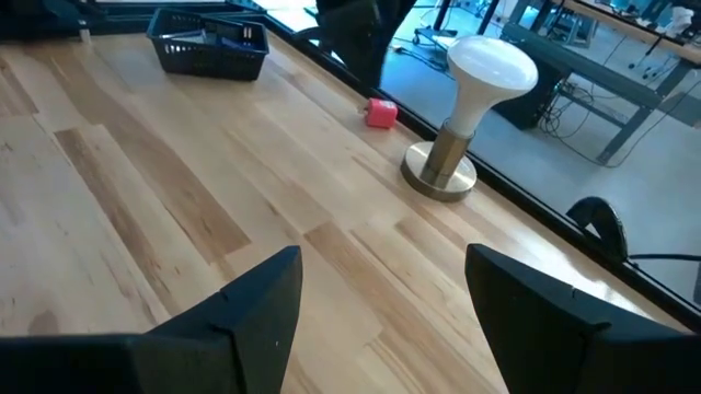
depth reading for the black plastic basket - 496 mm
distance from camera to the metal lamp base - 445 mm
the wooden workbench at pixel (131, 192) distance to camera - 337 mm
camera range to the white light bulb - 337 mm
